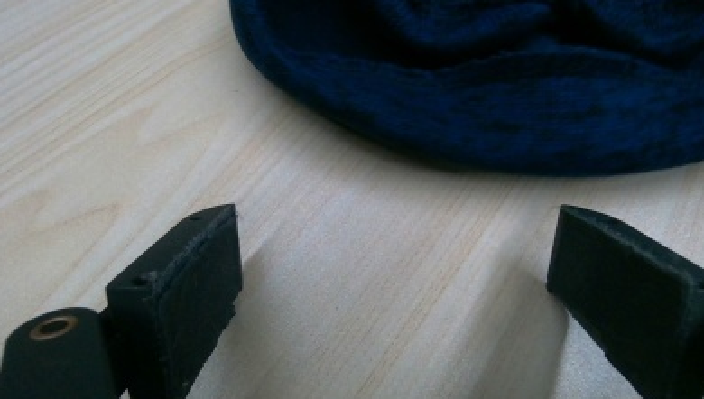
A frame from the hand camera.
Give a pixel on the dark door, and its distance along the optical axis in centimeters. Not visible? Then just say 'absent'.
absent
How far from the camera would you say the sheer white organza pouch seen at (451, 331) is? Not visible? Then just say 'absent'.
absent
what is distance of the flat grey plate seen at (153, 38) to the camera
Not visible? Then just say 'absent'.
absent
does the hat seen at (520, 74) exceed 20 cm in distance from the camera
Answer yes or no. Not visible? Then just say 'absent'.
No
